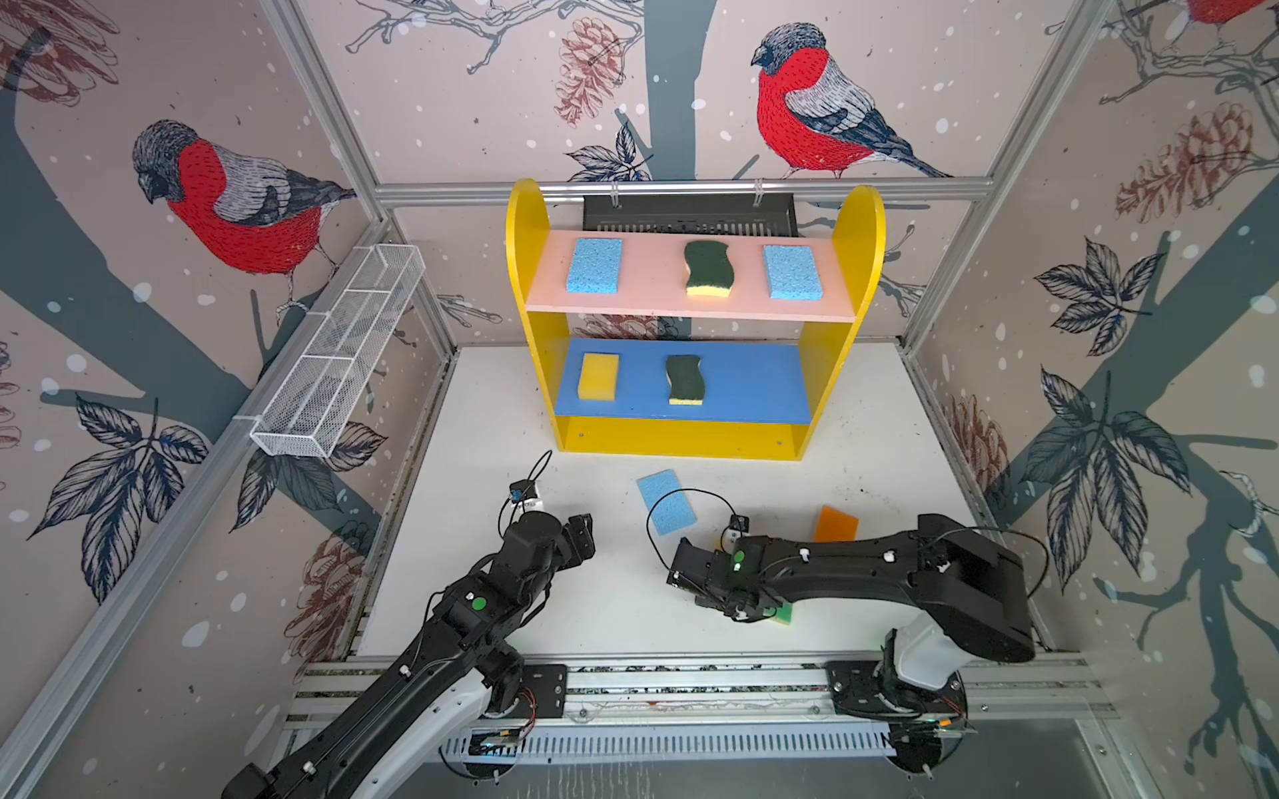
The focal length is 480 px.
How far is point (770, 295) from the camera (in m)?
0.731
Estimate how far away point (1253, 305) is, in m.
0.529
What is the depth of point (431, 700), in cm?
50.9
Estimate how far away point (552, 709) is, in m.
0.728
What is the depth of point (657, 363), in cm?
98.6
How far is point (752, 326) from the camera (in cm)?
125.7
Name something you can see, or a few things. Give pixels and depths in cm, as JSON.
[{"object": "yellow shelf unit", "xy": [649, 342], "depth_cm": 126.0}, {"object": "white wire basket", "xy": [313, 405], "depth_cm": 72.0}, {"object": "black perforated metal tray", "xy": [633, 212], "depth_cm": 95.8}, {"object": "aluminium base rail", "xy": [1002, 690], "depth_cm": 75.7}]
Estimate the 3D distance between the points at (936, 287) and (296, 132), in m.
1.293
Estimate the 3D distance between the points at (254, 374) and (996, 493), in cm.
130.8
